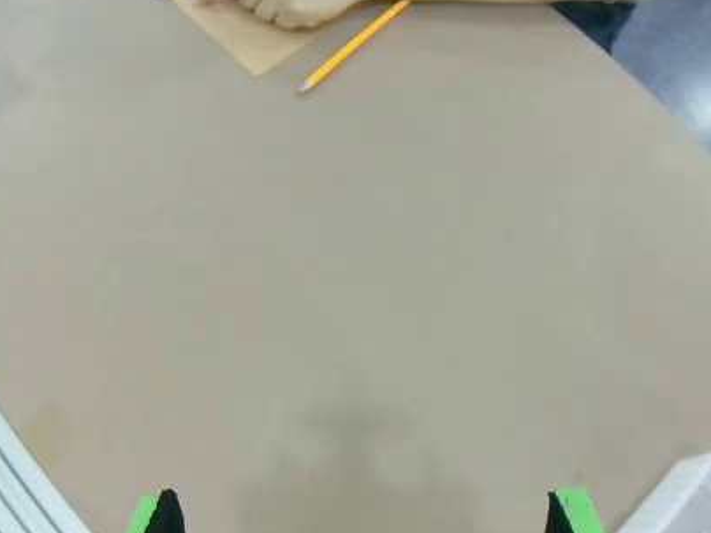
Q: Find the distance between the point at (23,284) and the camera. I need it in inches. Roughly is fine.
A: About 19 inches
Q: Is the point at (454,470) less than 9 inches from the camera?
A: Nope
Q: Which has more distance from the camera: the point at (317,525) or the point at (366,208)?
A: The point at (366,208)
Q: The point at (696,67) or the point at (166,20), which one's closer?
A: The point at (166,20)
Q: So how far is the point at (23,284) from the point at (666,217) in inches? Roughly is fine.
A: About 21 inches
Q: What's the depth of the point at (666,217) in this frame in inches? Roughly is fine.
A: About 20 inches
